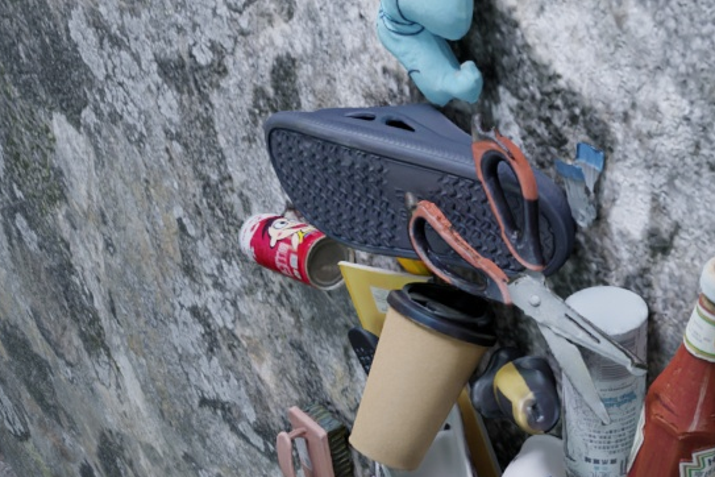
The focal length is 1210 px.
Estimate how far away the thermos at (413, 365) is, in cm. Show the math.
Edges: (450, 285), (400, 471)
Actual size across the line of sight ≈ 15.2 cm
Size in the image = √((450 − 400)² + (471 − 285)²) = 193 px
Depth = focal length × actual size ÷ size in the image = 1210 × 15.2 ÷ 193 = 95.3 cm
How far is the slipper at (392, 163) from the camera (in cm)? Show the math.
Edges: (270, 163), (567, 200)
Actual size across the line of sight ≈ 22.4 cm
Size in the image = √((567 − 270)² + (200 − 163)²) = 299 px
Depth = focal length × actual size ÷ size in the image = 1210 × 22.4 ÷ 299 = 90.6 cm
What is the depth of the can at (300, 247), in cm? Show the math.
Edges: (238, 234), (342, 277)
Actual size across the line of sight ≈ 10.7 cm
Size in the image = √((342 − 238)² + (277 − 234)²) = 113 px
Depth = focal length × actual size ÷ size in the image = 1210 × 10.7 ÷ 113 = 114.6 cm
